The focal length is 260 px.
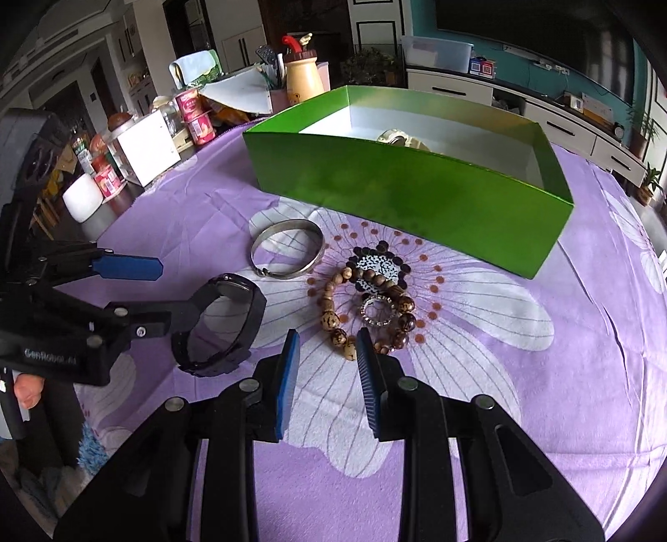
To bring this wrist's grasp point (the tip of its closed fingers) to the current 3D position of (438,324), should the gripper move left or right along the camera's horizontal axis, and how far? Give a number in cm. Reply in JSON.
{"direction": "right", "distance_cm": 6.6}

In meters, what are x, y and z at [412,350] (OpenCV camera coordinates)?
(0.049, 0.046, 0.140)

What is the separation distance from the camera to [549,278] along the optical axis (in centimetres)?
15.1

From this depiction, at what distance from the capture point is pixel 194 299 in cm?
15.6

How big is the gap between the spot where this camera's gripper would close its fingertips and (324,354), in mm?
22

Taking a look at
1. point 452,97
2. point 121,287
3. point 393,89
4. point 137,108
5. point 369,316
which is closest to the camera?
point 369,316

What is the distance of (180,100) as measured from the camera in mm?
361

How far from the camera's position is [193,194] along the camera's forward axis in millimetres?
294

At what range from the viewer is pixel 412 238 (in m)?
0.194

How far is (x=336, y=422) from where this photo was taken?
0.392 ft

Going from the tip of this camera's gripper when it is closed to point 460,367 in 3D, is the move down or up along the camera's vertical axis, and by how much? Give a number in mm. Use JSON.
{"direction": "down", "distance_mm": 19}

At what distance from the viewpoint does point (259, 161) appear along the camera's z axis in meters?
0.230

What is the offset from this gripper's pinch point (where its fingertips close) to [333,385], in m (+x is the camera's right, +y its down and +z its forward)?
(0.001, 0.027, 0.004)

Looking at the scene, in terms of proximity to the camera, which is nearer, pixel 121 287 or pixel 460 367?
pixel 460 367

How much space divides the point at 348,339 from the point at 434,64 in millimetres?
1909

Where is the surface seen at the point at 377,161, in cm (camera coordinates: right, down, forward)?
(3.3, -7.5, 16.3)

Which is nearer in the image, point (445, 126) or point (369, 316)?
point (369, 316)

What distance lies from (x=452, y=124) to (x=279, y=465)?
15.26 inches

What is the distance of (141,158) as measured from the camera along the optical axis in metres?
0.344

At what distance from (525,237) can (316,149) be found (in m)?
0.166

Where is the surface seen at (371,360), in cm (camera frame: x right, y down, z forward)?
(1.6, 3.5, 9.6)

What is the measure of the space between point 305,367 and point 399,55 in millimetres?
2080

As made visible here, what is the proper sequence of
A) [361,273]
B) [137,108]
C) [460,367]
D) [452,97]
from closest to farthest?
[460,367], [361,273], [452,97], [137,108]

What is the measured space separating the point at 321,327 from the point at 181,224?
21.0 centimetres

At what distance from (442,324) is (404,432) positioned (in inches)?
3.73

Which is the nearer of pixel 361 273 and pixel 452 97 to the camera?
pixel 361 273

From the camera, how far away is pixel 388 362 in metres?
0.094
